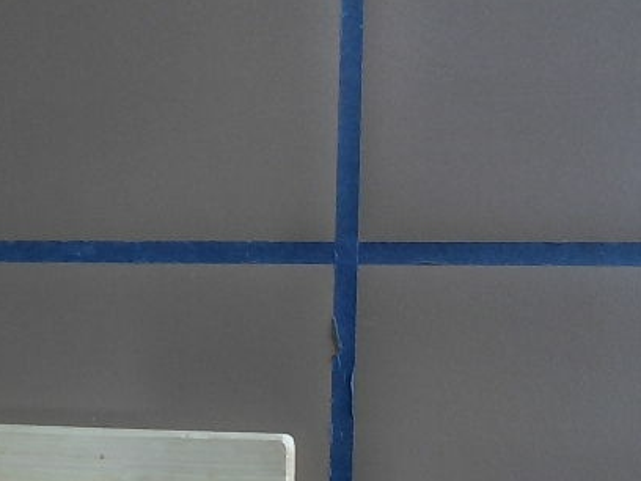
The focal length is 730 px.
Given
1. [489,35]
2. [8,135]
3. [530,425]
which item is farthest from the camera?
[8,135]

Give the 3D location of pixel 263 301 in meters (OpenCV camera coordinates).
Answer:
(-0.026, 0.027, 0.326)

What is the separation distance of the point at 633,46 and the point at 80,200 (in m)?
0.26

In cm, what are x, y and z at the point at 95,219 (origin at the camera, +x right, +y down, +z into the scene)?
(-10.3, -0.9, 34.4)

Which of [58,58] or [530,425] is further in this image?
[58,58]

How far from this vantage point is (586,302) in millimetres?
302

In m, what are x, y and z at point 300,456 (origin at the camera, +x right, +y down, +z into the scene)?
(-0.009, 0.095, 0.314)

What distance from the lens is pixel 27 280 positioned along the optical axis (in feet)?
1.14

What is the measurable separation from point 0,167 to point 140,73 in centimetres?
8.0

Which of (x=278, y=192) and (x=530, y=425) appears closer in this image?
(x=530, y=425)

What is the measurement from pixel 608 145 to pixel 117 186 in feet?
0.72

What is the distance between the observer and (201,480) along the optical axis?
0.31m

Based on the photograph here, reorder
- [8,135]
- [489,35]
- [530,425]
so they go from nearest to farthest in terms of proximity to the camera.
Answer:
1. [530,425]
2. [489,35]
3. [8,135]

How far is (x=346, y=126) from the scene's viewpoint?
12.94 inches

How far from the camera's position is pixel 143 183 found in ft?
1.12

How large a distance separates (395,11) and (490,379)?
16.8 centimetres

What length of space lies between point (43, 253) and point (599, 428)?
0.857 ft

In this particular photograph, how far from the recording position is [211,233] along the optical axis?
0.33 m

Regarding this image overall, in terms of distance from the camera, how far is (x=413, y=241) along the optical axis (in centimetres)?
31.8

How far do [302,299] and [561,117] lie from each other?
13.8 centimetres

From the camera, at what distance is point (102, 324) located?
33.8cm

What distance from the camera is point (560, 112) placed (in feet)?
1.03

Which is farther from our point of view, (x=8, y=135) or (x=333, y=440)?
(x=8, y=135)
